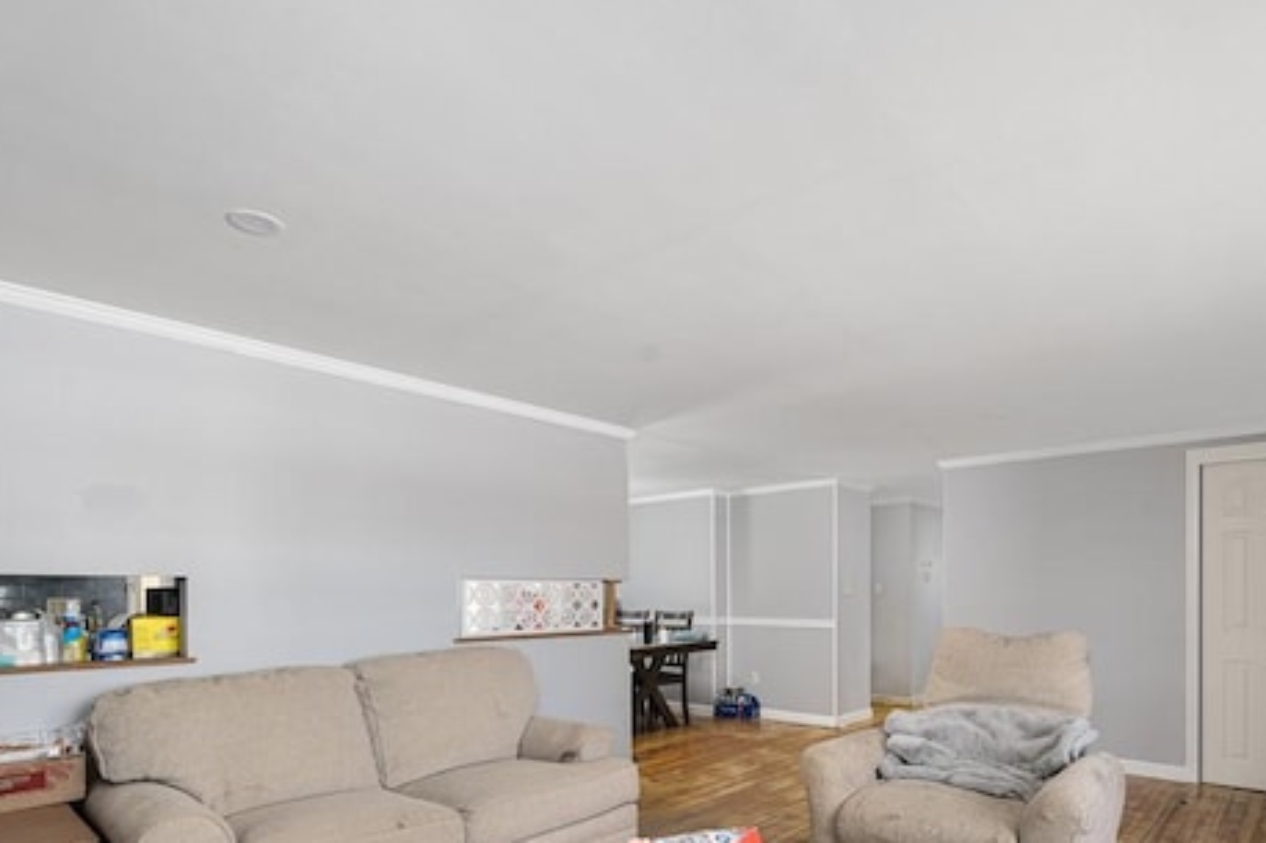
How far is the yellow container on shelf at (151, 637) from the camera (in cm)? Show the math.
Endpoints: (128, 636), (181, 636)
True size ≈ 19.6 cm
Size in the image = 181 - 128 = 53 px
Focal length ≈ 780 px
Distance = focal length × true size / size in the image = 780 × 19.6 / 53 = 288.5 cm
